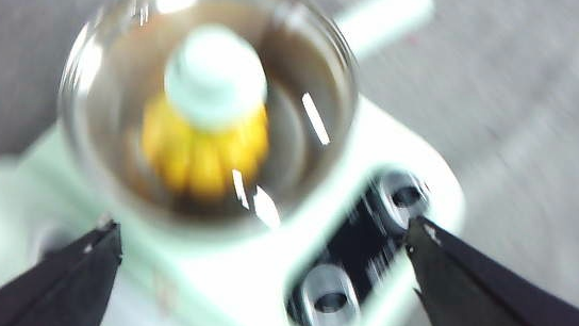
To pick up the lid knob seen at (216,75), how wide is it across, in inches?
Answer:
My estimate is 1.8 inches.
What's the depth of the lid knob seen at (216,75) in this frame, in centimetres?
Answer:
Around 21.7 centimetres.
